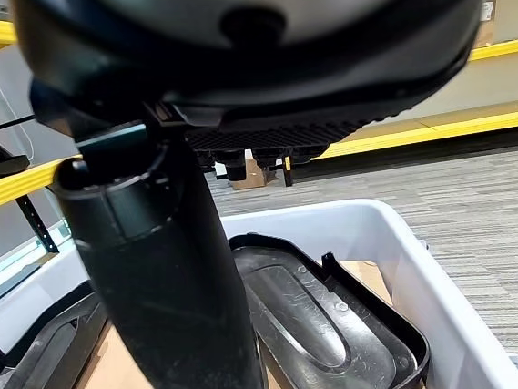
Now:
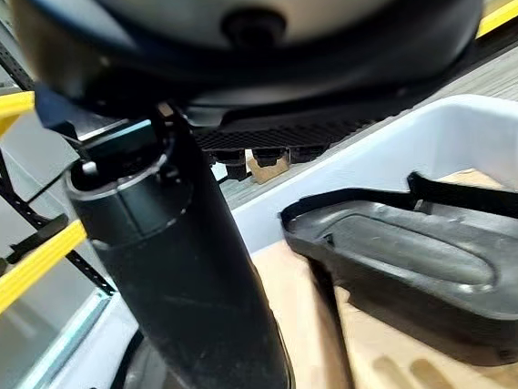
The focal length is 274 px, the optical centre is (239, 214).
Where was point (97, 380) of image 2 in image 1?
[2, 339]
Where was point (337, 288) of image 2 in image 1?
hidden
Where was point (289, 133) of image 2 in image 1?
on the gripper
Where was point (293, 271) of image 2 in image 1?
hidden
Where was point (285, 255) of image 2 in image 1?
hidden
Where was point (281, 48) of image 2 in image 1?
on the gripper
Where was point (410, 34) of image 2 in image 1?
on the gripper
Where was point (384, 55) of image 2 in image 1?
on the gripper
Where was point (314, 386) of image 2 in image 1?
out of view
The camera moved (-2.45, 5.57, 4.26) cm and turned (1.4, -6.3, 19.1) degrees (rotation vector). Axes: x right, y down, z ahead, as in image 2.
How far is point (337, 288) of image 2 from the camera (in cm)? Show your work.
Same point in image 1: hidden, so can't triangulate
Estimated depth ~ 32.6 cm
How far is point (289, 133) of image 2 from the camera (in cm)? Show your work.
Same point in image 1: it moves with the camera, so can't triangulate
Estimated depth ~ 7.0 cm
